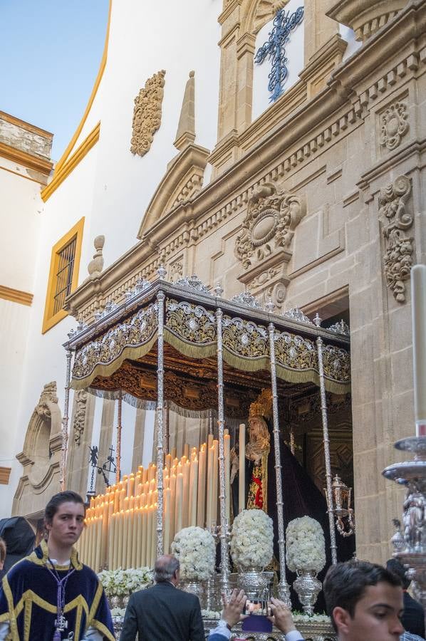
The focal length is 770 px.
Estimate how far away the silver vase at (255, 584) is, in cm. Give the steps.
Endpoints: (237, 584), (272, 584)
Real size ≈ 28.4 cm
Apparent size = 272 − 237 = 35 px
Depth = focal length × real size / apparent size = 770 × 28.4 / 35 = 624.8 cm
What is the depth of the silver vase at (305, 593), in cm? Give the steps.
Endpoints: (308, 570), (308, 615)
Real size ≈ 37.9 cm
Apparent size = 615 − 570 = 45 px
Depth = focal length × real size / apparent size = 770 × 37.9 / 45 = 648.5 cm
